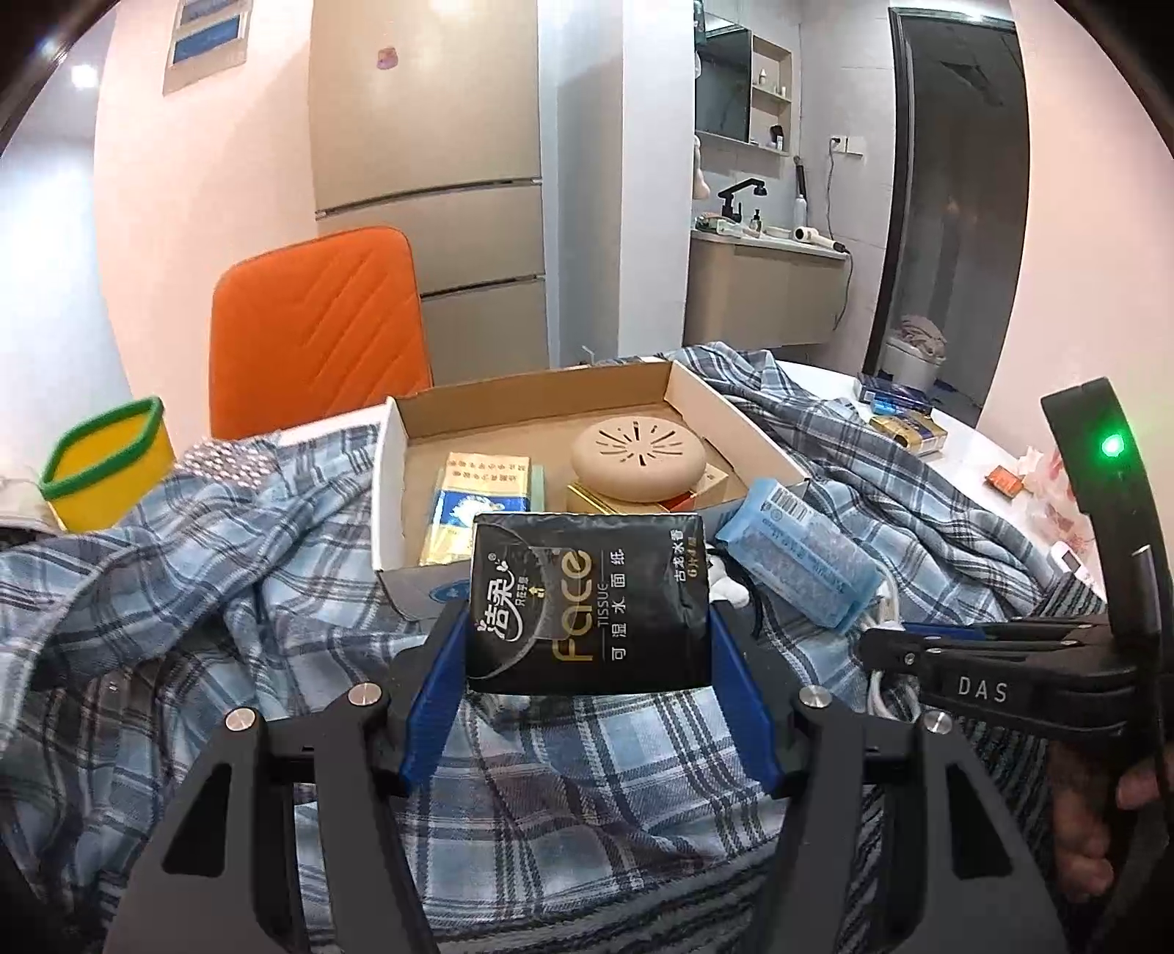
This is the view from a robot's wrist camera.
Input: If the round beige disc at [625, 459] were moved to exactly where the black tissue pack at [580, 604] is, would it look smaller in the photo?
Output: no
Input: In a camera frame with z pointing forward, is the z-offset from the round beige disc at [625, 459] to the black tissue pack at [580, 604] negative or positive?
Output: negative
